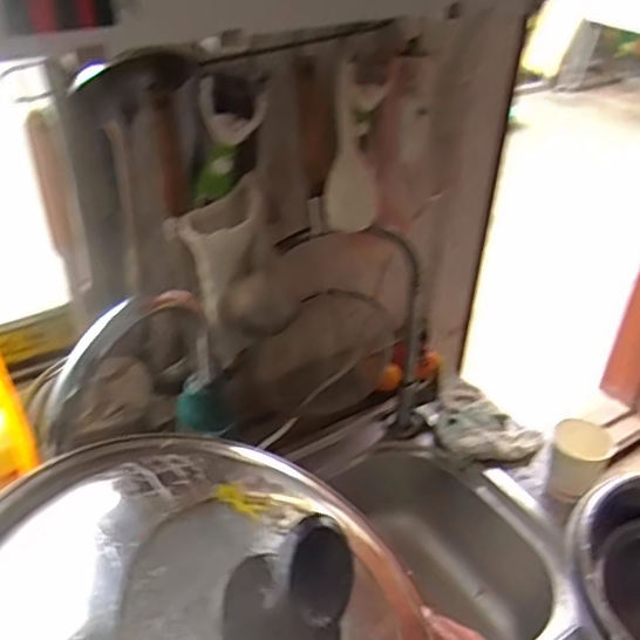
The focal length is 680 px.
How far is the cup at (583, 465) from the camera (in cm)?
85.5
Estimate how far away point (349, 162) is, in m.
0.780
